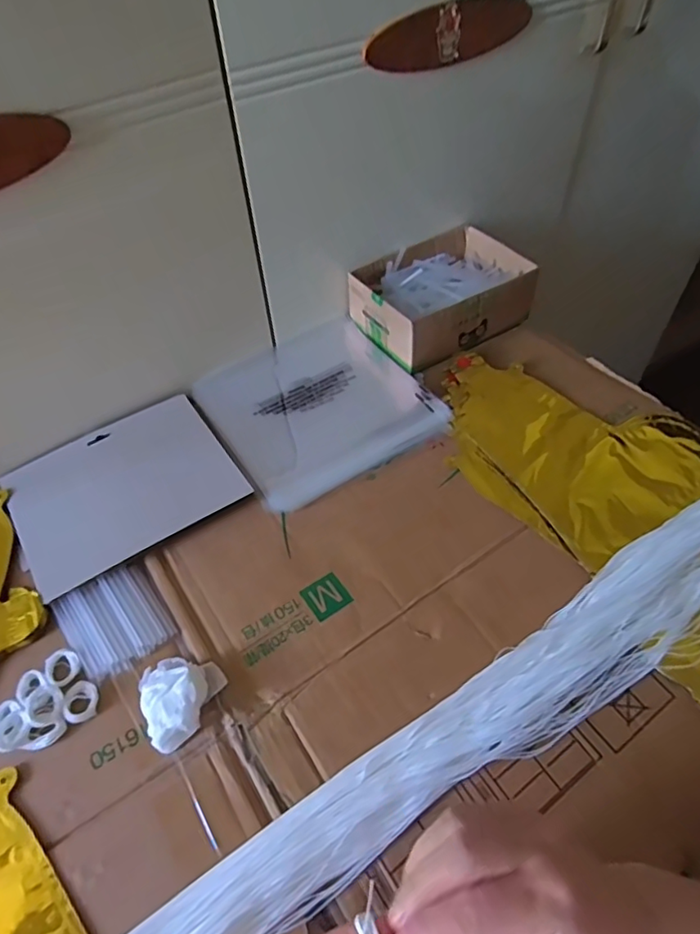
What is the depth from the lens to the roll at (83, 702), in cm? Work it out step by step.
Opposite edges: (80, 680), (80, 724)
Actual span across the view ≈ 3.2 cm
Span in the image = 724 − 680 = 44 px
Focal length ≈ 560 px
Distance from the camera = focal length × actual span / span in the image = 560 × 3.2 / 44 = 40.7 cm
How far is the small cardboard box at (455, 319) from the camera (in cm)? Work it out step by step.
Opposite edges: (366, 335), (531, 260)
Actual span across the view ≈ 21.2 cm
Span in the image = √((531 − 366)² + (335 − 260)²) = 181 px
Distance from the camera = focal length × actual span / span in the image = 560 × 21.2 / 181 = 65.6 cm
